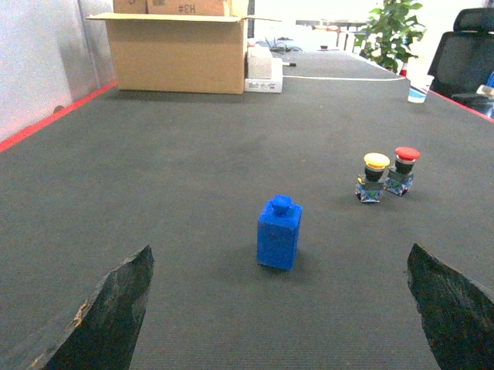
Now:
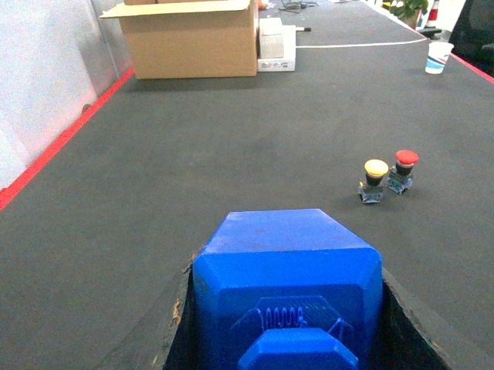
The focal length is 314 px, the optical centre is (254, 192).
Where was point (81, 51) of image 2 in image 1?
[61, 51]
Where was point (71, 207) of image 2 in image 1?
[19, 194]
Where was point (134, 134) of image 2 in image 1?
[108, 133]
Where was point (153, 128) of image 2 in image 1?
[130, 129]
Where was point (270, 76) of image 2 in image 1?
[257, 95]
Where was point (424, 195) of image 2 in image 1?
[425, 197]
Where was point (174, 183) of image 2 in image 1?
[147, 177]
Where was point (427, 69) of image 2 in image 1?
[409, 99]
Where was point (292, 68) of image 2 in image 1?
[279, 90]
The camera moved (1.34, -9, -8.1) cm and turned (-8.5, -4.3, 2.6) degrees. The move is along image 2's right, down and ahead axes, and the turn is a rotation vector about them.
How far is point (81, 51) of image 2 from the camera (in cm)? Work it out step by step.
Match in image 1: (61, 51)
Lens distortion: small
With the camera's turn undone = (61, 51) rotated by (8.5, 4.3, -2.6) degrees = (71, 8)
Shift in y = 8 - 51 = -43 px
Pixels from centre = 8 - 192 = -184 px
Depth = (focal length * move down - pixels from centre * move ahead) / shift = (314 * (-9) - (-184) * (-8.1)) / (-43) = (-2826 - 1490.4) / (-43) = -4316.4 / (-43) = 100.4 cm
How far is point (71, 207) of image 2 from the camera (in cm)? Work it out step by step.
Match in image 1: (19, 194)
Lens distortion: small
With the camera's turn undone = (19, 194) rotated by (8.5, 4.3, -2.6) degrees = (52, 158)
Shift in y = 158 - 207 = -49 px
Pixels from centre = 158 - 192 = -34 px
Depth = (focal length * move down - pixels from centre * move ahead) / shift = (314 * (-9) - (-34) * (-8.1)) / (-49) = (-2826 - 275.4) / (-49) = -3101.4 / (-49) = 63.3 cm
